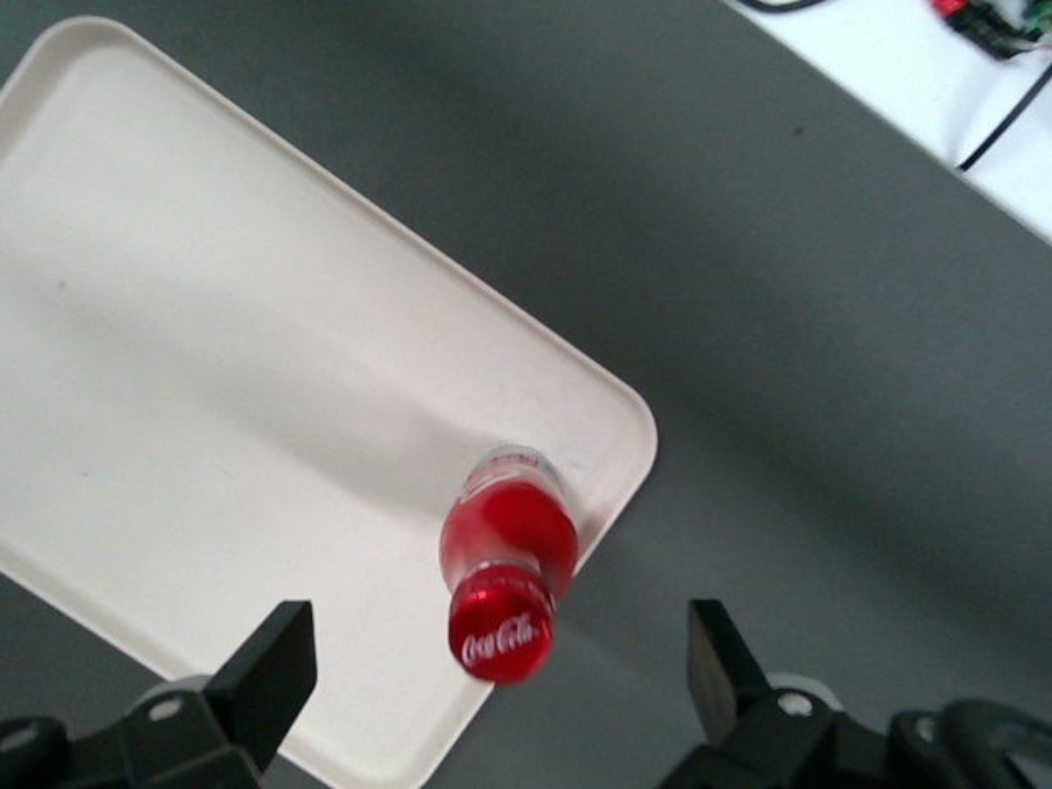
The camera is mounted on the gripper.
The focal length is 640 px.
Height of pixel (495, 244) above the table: 0.0 inches
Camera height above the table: 13.6 inches
